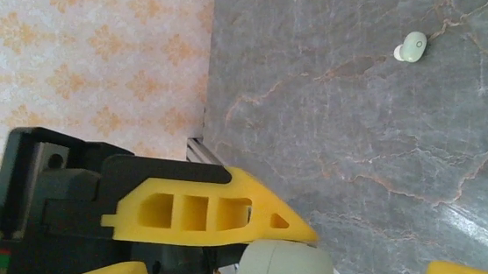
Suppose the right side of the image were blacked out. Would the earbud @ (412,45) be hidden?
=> Yes
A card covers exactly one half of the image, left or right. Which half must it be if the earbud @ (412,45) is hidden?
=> Right
